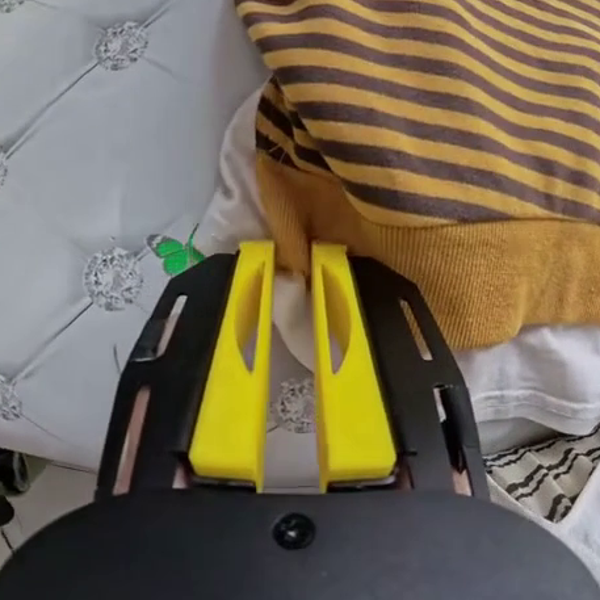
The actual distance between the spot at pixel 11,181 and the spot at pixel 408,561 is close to 10.7 inches.
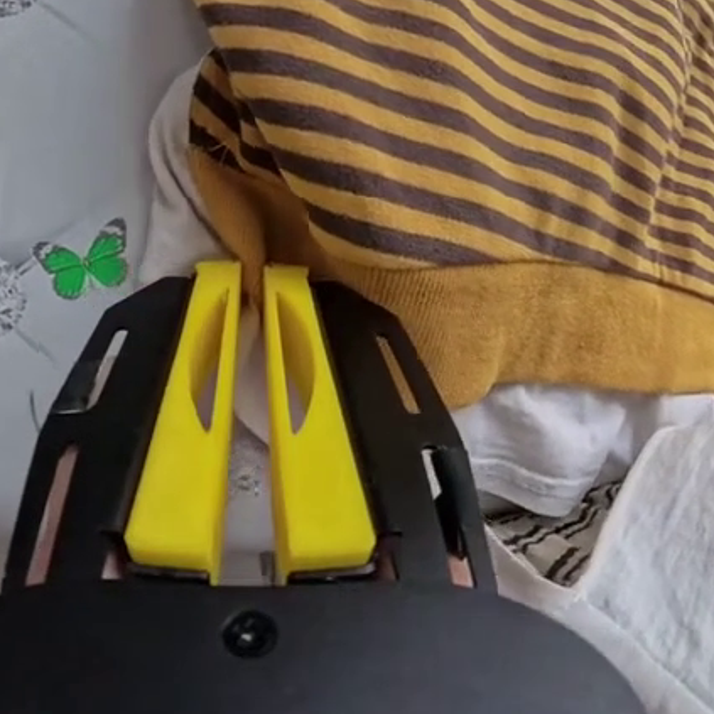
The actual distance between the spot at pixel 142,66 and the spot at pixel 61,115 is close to 1.6 inches.
